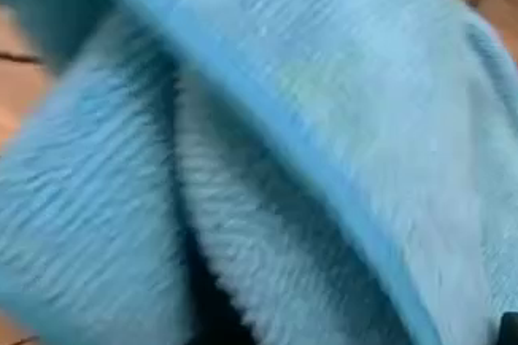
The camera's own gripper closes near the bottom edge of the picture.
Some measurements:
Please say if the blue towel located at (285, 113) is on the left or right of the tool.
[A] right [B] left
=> B
